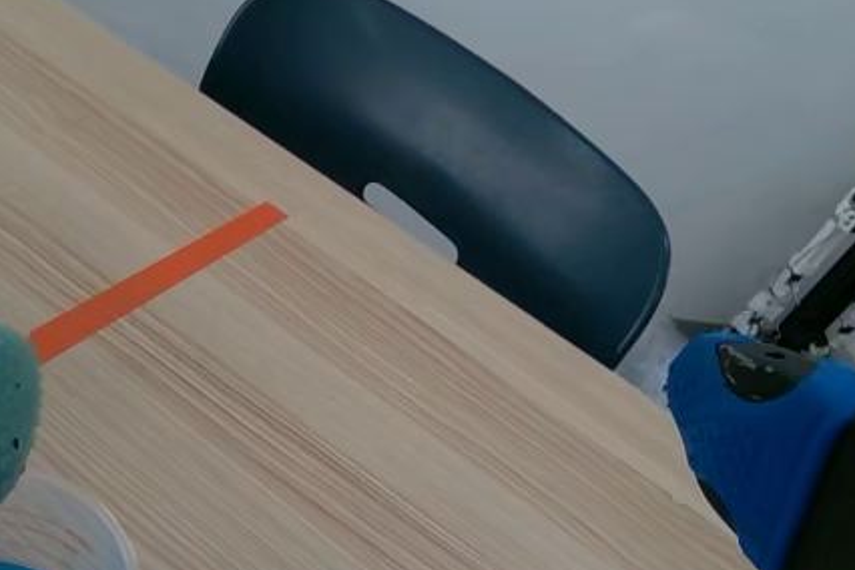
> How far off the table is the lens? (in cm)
It's 33.2 cm up.
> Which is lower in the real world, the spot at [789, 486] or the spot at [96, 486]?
It's the spot at [96, 486].
